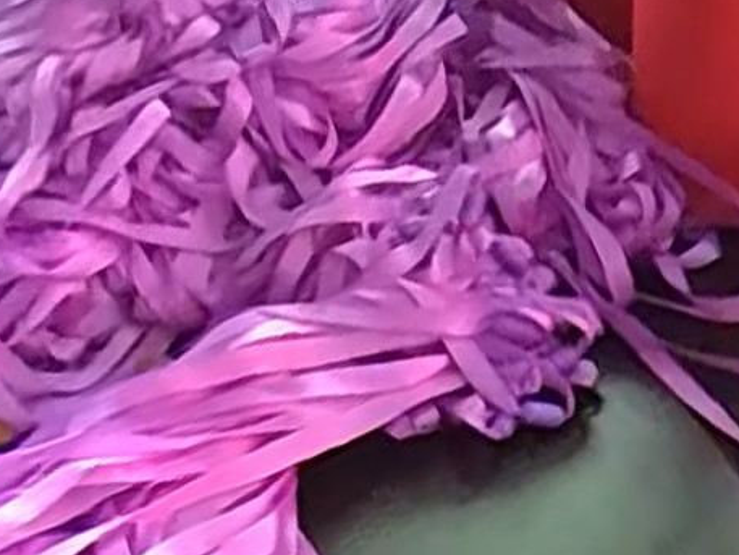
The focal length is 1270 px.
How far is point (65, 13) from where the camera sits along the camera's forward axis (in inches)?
21.88

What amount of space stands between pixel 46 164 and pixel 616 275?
23.4cm

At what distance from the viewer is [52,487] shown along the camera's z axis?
0.394m

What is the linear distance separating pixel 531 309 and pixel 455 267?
0.110 ft

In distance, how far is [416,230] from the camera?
0.483m

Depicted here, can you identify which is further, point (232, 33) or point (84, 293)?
point (232, 33)

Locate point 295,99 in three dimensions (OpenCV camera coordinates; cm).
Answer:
(-3.1, -7.4, 53.1)

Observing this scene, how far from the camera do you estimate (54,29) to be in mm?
555

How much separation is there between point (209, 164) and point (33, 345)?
0.336ft

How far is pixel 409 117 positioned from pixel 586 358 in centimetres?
12.8

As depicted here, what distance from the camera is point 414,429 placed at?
456 mm

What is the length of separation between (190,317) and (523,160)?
15.0 cm

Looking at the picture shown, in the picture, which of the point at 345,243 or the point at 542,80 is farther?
the point at 542,80

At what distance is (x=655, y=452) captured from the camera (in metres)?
0.442

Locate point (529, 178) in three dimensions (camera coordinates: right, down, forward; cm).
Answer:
(6.5, -4.0, 51.4)

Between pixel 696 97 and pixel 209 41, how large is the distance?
0.209 meters

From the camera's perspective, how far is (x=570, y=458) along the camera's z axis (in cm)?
45.2

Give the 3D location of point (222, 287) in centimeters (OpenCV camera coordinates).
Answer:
(-6.0, 0.4, 51.5)

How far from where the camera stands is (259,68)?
531mm

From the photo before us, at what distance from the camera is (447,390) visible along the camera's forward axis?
45.6 centimetres

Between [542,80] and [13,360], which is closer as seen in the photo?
[13,360]
